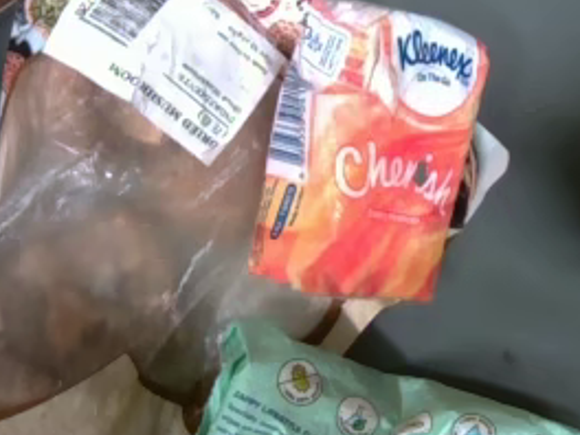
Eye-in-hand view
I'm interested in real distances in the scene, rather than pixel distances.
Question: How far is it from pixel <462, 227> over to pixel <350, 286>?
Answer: About 6.1 cm

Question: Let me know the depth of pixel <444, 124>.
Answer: About 18.5 cm

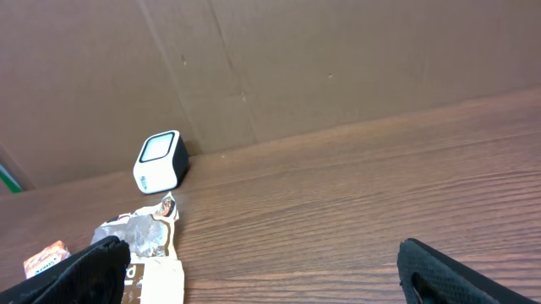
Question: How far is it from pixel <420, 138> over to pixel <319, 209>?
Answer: About 23.3 cm

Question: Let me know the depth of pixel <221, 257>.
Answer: About 35.6 cm

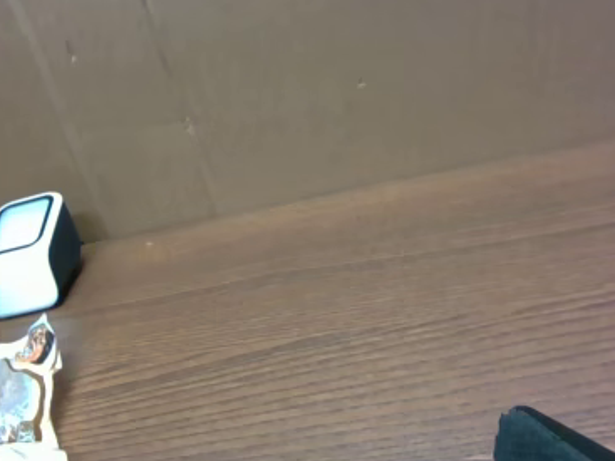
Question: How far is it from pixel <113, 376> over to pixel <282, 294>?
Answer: About 15.5 cm

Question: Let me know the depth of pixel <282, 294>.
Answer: About 46.9 cm

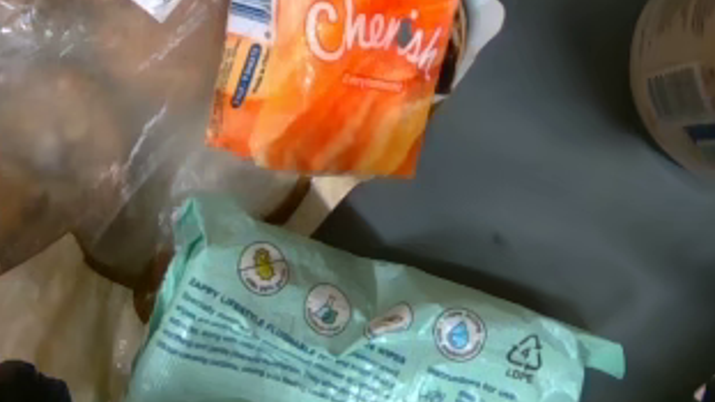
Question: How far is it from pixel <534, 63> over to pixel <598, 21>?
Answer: About 2.3 cm

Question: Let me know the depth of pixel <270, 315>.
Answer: About 17.8 cm

